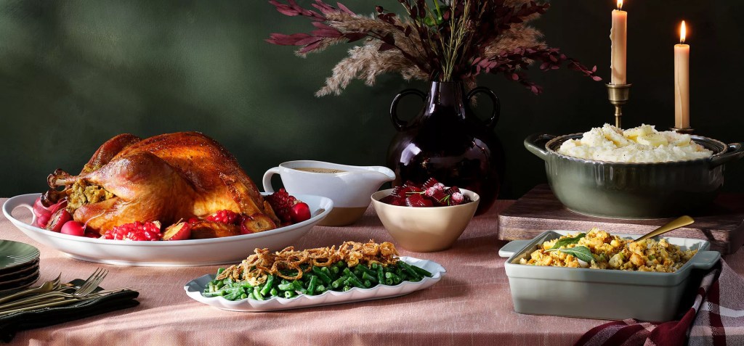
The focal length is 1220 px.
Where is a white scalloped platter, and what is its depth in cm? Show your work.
Position in the image: (317, 299)
Opposite edges: (188, 294), (445, 273)
Span in pixels = sqrt((445 - 188)^2 + (294 - 273)^2) = 258 px
Physical span ≈ 35.4 cm
Depth = focal length * physical span / span in pixels = 1220 * 35.4 / 258 = 167.4 cm
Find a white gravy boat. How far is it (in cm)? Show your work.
Position in the image: (332, 186)
Opposite edges: (264, 175), (394, 178)
Span in pixels = sqrt((394 - 264)^2 + (178 - 175)^2) = 130 px
Physical span ≈ 23.2 cm
Depth = focal length * physical span / span in pixels = 1220 * 23.2 / 130 = 217.7 cm
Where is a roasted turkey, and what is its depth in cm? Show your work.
Position in the image: (158, 183)
Opposite edges: (49, 183), (253, 183)
Span in pixels = 253 - 49 = 204 px
Physical span ≈ 32.5 cm
Depth = focal length * physical span / span in pixels = 1220 * 32.5 / 204 = 194.4 cm
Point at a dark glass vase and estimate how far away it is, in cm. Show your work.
Position in the image: (448, 143)
Opposite edges: (394, 99), (500, 183)
Span in pixels = sqrt((500 - 394)^2 + (183 - 99)^2) = 135 px
Physical span ≈ 24.0 cm
Depth = focal length * physical span / span in pixels = 1220 * 24.0 / 135 = 216.9 cm
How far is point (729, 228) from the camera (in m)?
1.849
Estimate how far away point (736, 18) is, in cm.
238.4
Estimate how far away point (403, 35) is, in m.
2.188
